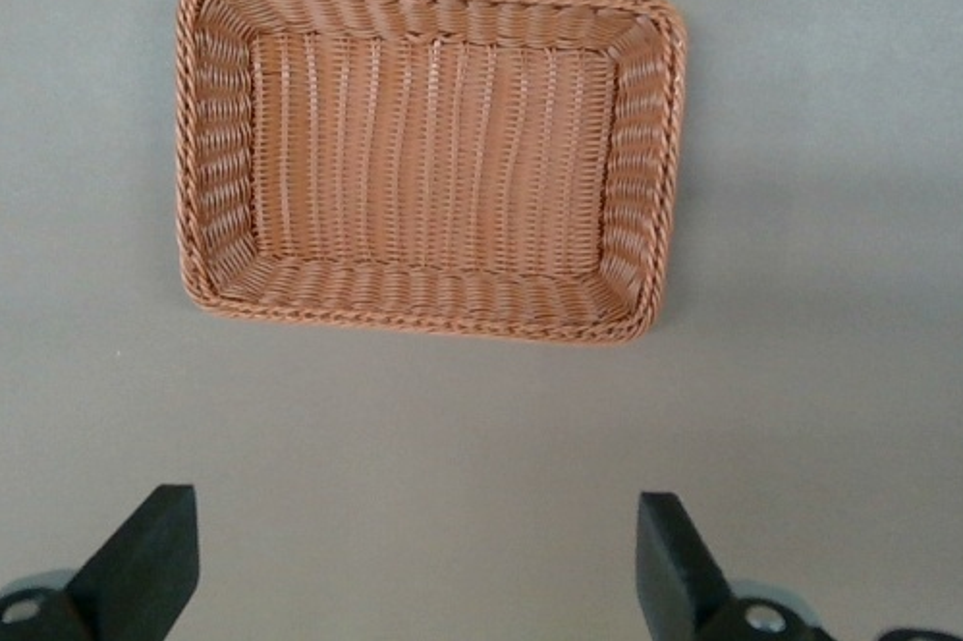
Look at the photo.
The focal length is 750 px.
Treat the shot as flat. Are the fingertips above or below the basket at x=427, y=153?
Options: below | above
below
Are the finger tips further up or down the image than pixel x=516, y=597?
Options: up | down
up
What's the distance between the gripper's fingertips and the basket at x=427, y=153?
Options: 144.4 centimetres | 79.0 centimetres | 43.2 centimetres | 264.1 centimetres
43.2 centimetres
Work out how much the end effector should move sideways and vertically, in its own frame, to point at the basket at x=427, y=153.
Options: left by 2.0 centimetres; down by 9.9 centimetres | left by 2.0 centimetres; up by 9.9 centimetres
left by 2.0 centimetres; up by 9.9 centimetres
